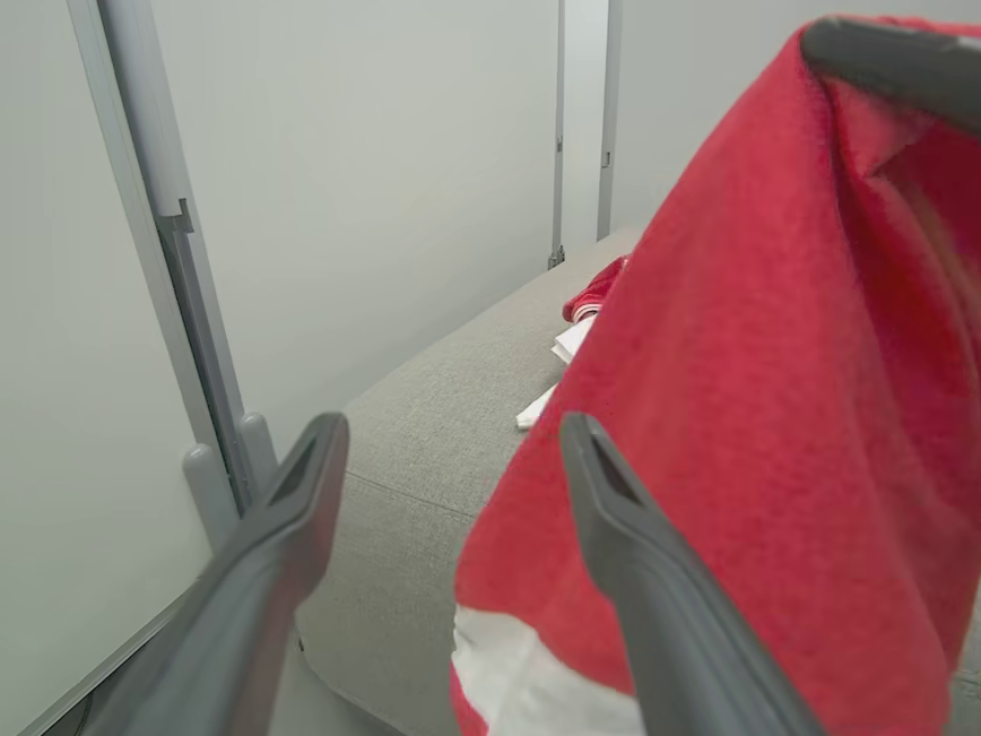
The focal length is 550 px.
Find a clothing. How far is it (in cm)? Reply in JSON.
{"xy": [810, 374], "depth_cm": 12.7}
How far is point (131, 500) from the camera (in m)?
0.570
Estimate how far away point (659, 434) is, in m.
0.141
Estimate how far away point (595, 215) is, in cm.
135.4
